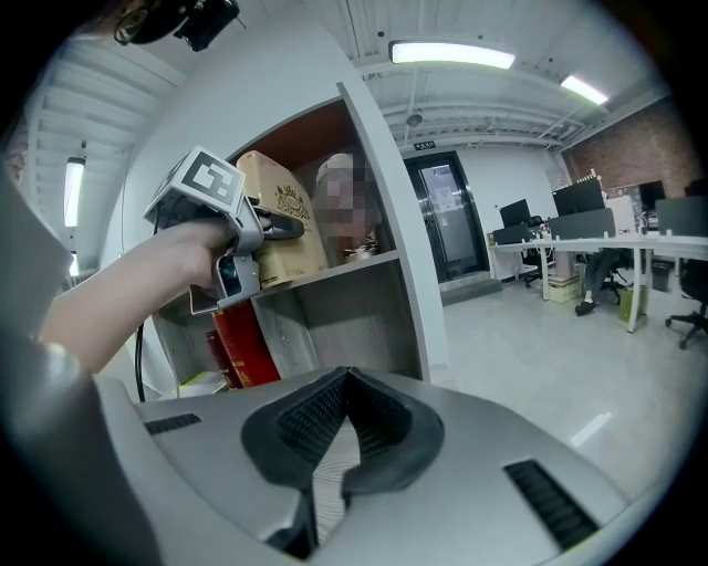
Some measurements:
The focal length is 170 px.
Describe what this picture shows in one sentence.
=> A fisheye view from a gripper shows a hand with another gripper device at a tan box on a shelf that also holds red books, with desks, monitors and a glass door in the room beyond.
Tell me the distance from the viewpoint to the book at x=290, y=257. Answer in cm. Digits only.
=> 24.4
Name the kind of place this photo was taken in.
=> An office
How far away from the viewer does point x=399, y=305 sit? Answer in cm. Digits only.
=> 34.9
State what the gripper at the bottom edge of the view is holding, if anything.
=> Nothing; its jaws look empty
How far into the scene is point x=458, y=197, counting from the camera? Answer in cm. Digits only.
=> 237.1
